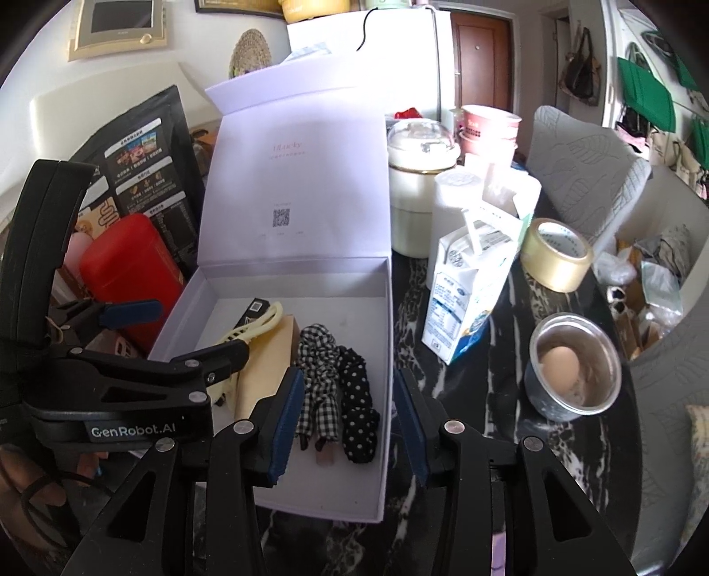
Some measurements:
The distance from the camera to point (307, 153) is 27 cm.
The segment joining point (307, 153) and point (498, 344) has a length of 29 cm.
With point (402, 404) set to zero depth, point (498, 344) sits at 15 cm.
